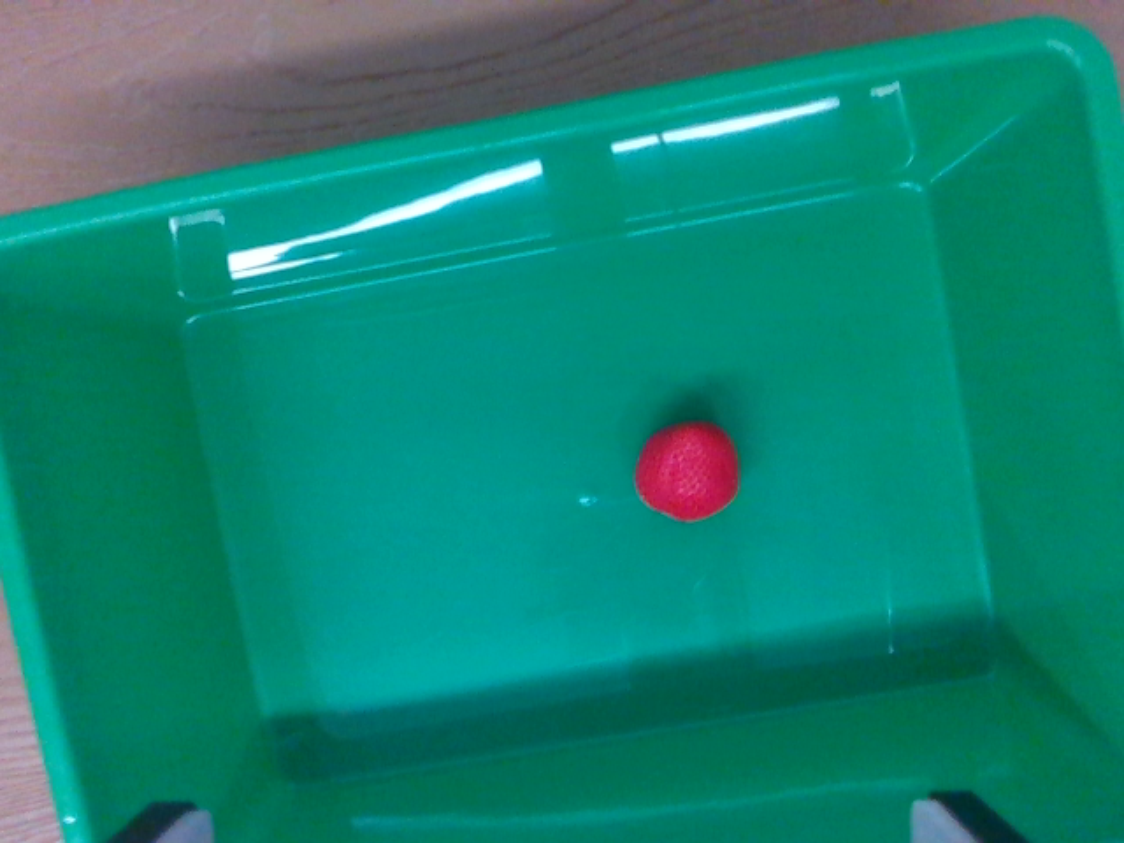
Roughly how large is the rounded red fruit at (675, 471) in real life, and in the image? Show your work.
Real size ~ 4.9 cm
Edges: (636, 471), (738, 471)
Size in pixels = 738 - 636 = 102 px
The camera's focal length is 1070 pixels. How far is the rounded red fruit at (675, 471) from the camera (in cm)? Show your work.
Distance from the camera = focal length * real size / size in pixels = 1070 * 4.9 / 102 = 51.4 cm
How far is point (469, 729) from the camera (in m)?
0.58
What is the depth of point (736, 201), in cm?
53.9
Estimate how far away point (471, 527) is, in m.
0.56
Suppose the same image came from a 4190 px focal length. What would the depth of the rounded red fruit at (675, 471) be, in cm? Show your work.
Distance from the camera = focal length * real size / size in pixels = 4190 * 4.9 / 102 = 201.3 cm
